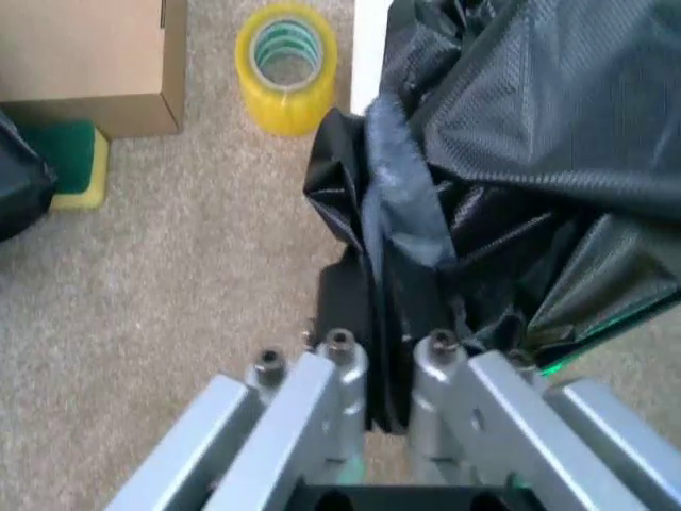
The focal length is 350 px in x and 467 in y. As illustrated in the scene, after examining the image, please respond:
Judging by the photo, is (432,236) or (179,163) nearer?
(432,236)

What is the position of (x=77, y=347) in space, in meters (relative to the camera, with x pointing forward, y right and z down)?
(0.346, -0.265, 0.068)

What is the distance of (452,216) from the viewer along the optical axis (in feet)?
0.406

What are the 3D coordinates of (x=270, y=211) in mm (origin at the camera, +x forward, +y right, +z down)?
(404, -80, -41)

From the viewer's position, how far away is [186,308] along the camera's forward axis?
1.206ft

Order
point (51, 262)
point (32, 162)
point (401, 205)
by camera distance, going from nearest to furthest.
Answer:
point (401, 205) < point (32, 162) < point (51, 262)

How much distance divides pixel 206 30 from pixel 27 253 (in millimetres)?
291

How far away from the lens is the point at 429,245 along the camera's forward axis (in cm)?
12.4

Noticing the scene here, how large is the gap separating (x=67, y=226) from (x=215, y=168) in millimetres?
164

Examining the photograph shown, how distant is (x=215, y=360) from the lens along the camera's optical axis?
14.03 inches

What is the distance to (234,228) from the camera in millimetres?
395

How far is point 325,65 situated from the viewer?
1.356 ft

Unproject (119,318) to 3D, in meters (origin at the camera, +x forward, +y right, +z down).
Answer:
(0.358, -0.229, 0.047)

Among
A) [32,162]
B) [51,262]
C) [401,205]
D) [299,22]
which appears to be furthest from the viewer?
[299,22]

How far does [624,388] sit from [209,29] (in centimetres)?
60.1

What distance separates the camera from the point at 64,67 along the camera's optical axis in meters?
0.362

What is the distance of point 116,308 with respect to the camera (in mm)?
360

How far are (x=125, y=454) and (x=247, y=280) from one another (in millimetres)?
169

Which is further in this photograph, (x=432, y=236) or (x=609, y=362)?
(x=609, y=362)

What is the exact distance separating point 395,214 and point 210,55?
1.391 ft

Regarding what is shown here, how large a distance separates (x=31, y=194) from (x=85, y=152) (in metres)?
0.072

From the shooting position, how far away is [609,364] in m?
0.386

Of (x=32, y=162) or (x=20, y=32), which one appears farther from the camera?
(x=20, y=32)
